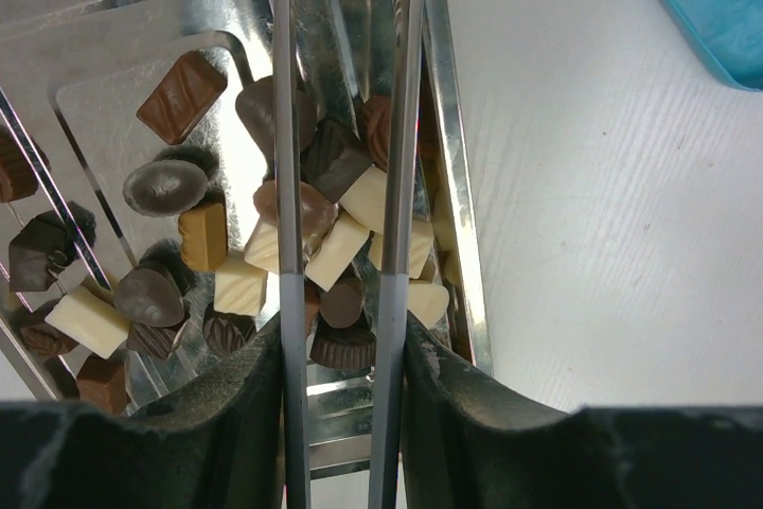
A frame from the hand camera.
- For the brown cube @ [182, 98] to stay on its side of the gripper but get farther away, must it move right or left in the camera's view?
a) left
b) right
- a
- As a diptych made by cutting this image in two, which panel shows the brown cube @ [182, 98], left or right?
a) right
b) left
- b
